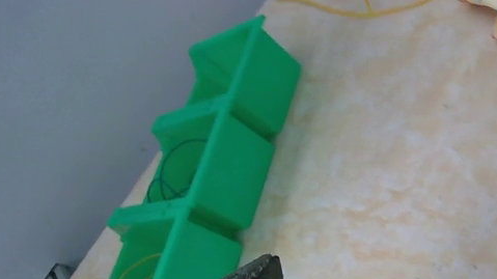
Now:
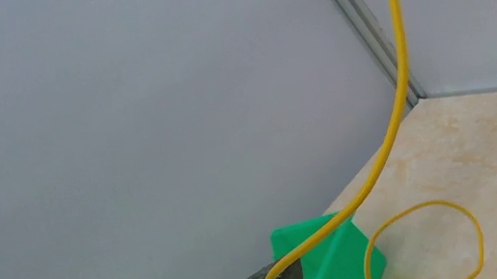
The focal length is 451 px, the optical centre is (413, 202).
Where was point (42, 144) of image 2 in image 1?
out of view
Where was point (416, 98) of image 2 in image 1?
out of view
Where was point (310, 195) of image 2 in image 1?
[225, 19]
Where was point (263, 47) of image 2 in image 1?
out of view
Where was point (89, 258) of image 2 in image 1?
[5, 82]
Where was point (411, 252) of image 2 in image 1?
[322, 58]
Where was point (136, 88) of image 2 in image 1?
out of view
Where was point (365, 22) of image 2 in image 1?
out of view
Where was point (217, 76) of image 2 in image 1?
out of view
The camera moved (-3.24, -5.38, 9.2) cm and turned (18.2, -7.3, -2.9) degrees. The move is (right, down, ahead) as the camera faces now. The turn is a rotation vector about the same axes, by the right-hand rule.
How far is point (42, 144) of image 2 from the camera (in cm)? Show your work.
In image 1: out of view, so can't triangulate
Depth ≈ 52.2 cm
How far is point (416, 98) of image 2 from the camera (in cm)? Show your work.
In image 1: out of view, so can't triangulate
Depth ≈ 81.7 cm
